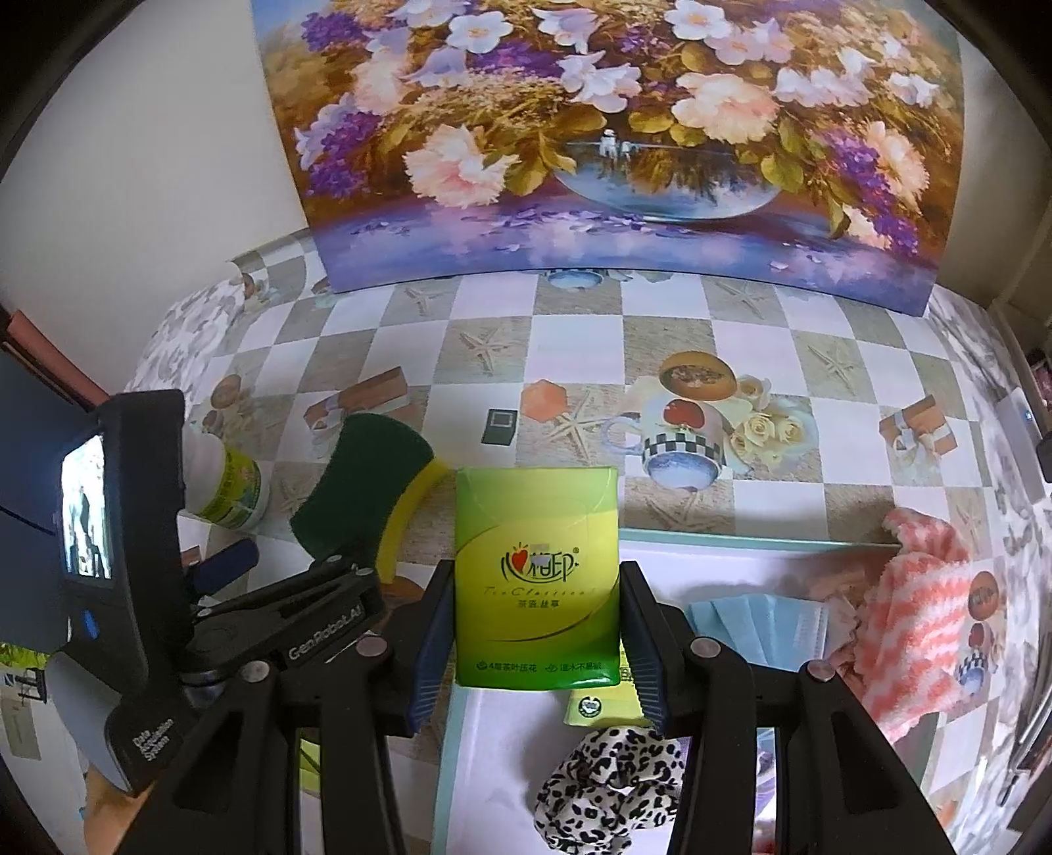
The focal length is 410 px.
To get the flower painting to the green tissue pack, which way does it have to go in the frame: down or up?
=> down
Suppose the green tissue pack doesn't move. Would the flower painting have to travel farther from the camera or closer to the camera to reach it?
=> closer
Is the 3 centimetres opening of the gripper too small for the green tissue pack? Write 1 for yes and 0 for no.
=> 1
As seen in the frame, should the leopard-print cloth located at (619, 782) be carried up or down to reach the flower painting?
=> up
